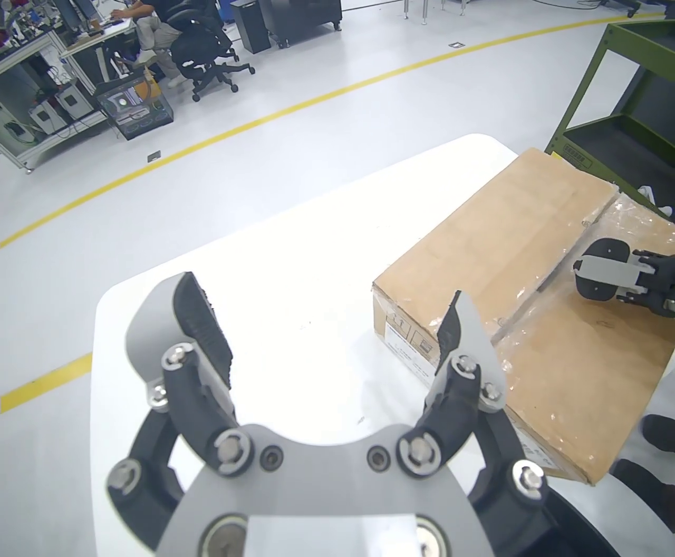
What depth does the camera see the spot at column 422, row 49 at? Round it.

~7 feet.

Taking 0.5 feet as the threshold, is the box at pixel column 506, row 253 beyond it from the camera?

Yes.

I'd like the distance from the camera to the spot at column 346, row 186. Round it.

~2 feet.

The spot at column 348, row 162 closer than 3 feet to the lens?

No.

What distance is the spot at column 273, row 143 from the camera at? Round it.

~6 feet.

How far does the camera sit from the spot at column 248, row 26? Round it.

~9 feet.

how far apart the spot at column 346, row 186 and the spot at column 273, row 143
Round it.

~5 feet.

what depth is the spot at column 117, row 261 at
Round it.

~5 feet.

